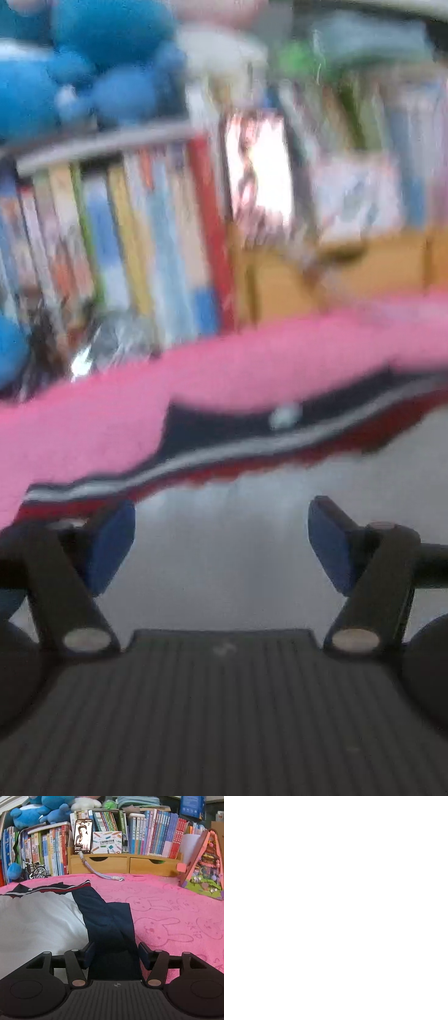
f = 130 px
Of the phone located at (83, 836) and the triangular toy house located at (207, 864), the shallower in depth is the triangular toy house.
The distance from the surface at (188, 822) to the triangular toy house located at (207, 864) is 25.4 cm.
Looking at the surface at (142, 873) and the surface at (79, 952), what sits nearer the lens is the surface at (79, 952).
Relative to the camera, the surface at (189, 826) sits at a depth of 40.7 cm.
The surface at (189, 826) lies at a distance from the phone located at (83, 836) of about 46.2 cm.
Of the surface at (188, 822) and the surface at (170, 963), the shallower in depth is the surface at (170, 963).
